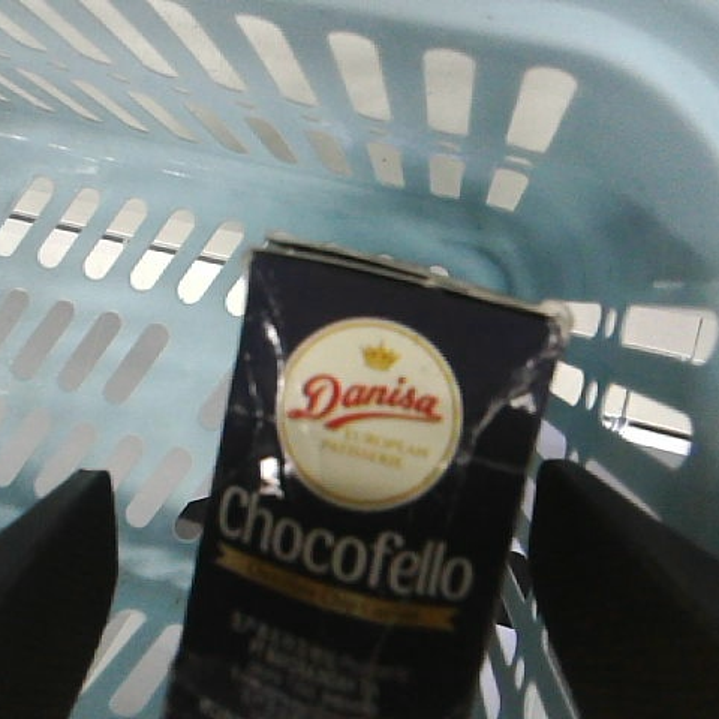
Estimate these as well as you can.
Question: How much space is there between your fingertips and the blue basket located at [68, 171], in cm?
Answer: approx 18.5 cm

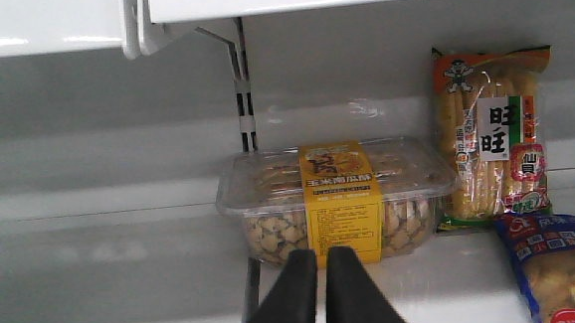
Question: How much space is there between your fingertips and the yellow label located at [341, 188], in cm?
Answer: approx 35.3 cm

